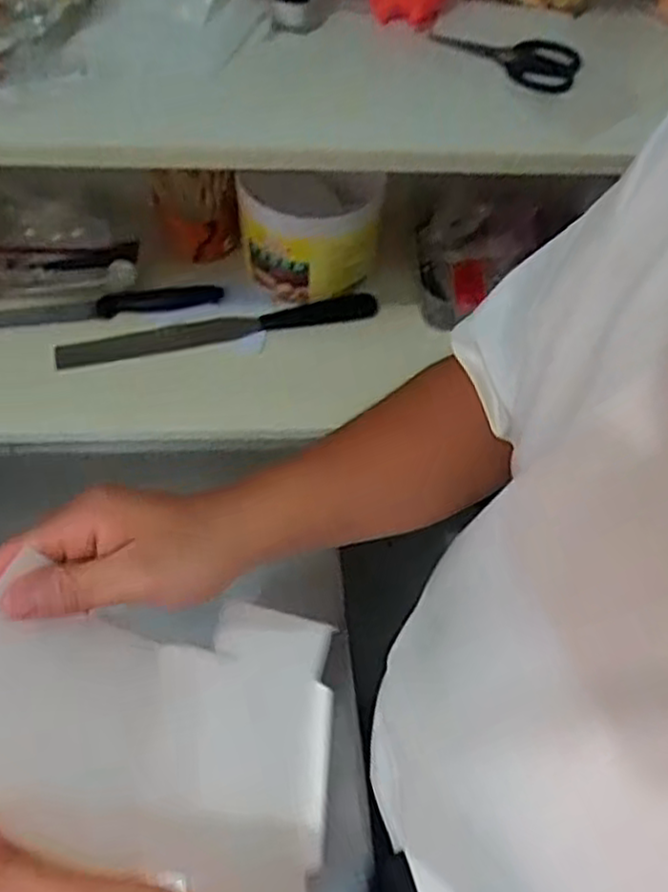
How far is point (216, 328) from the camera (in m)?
0.73
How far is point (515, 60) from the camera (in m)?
0.56
